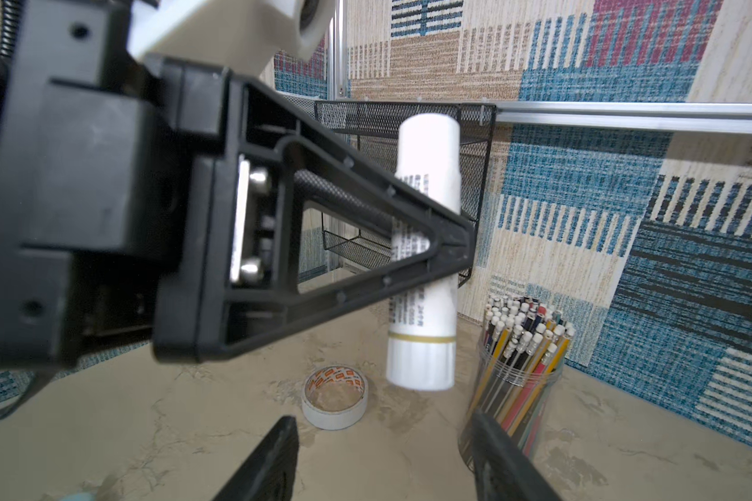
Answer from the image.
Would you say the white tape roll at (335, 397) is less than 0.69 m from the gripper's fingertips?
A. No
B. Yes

B

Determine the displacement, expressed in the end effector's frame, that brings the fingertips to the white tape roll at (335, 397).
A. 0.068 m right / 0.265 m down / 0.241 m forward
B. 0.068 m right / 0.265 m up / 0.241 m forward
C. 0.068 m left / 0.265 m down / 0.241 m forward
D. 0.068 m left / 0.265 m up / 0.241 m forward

C

